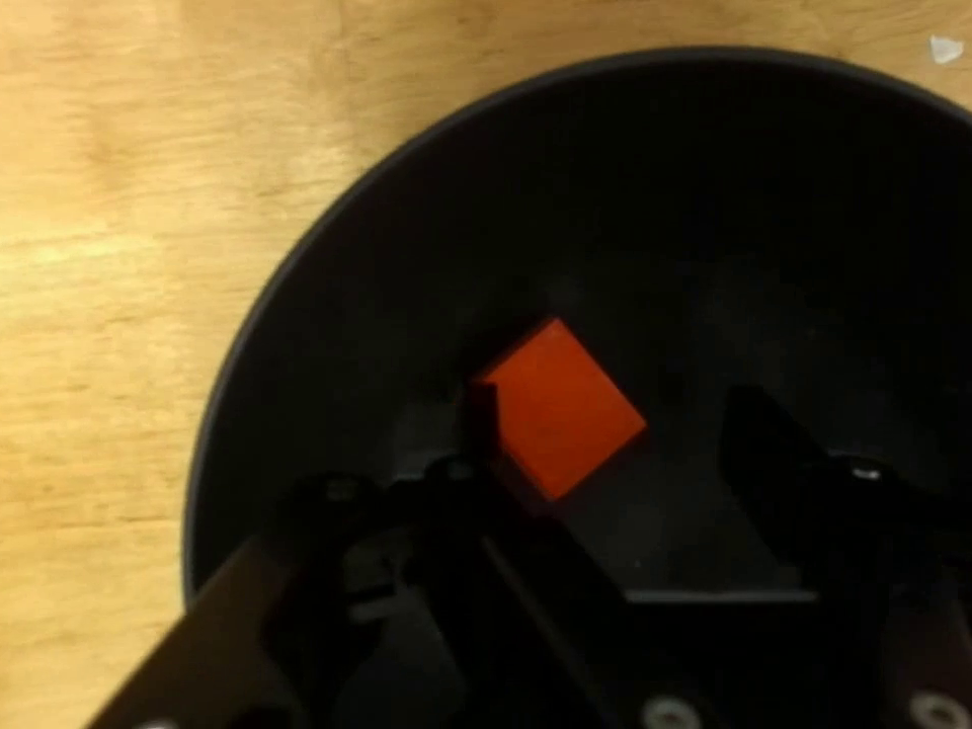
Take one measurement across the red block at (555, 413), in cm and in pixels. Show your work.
True size ≈ 3.3 cm
Edges: (507, 355), (600, 466)
Size in the image = √((600 − 507)² + (466 − 355)²) = 145 px
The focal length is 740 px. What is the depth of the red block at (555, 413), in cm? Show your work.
Distance from the camera = focal length × true size ÷ size in the image = 740 × 3.3 ÷ 145 = 16.8 cm
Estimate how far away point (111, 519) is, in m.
0.189
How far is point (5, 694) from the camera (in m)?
0.195
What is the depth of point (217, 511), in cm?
12.6
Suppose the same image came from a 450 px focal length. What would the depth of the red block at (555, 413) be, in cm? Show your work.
Distance from the camera = focal length × true size ÷ size in the image = 450 × 3.3 ÷ 145 = 10.2 cm
